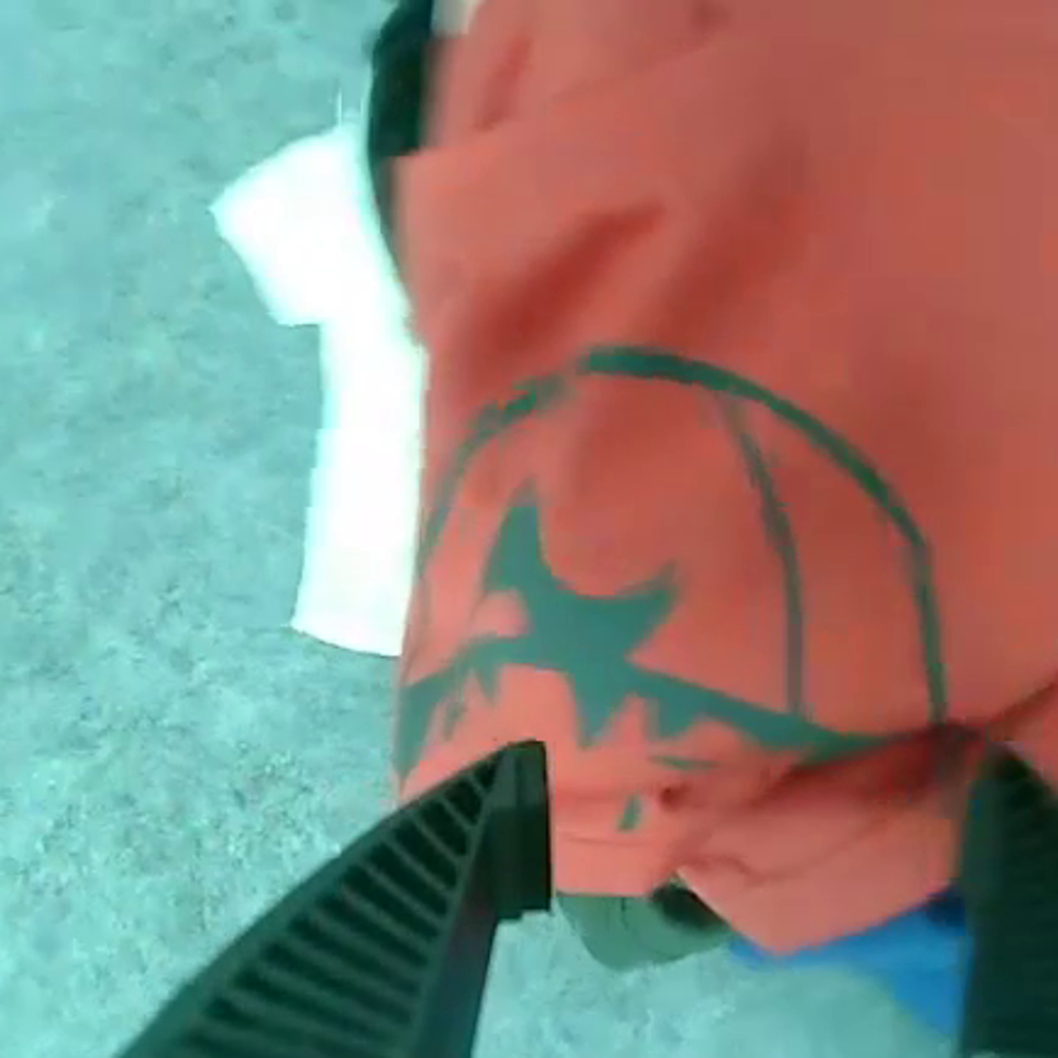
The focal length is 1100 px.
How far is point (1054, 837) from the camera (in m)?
0.110
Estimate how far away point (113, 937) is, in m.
0.286
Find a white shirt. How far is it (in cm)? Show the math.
Location: (349, 442)
Edges: (289, 144), (392, 658)
Size in the image = sqrt((392 - 289)^2 + (658 - 144)^2) = 524 px
Actual size: about 13.0 cm
Depth = focal length * actual size / size in the image = 1100 * 13.0 / 524 = 27.3 cm
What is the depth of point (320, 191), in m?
0.269
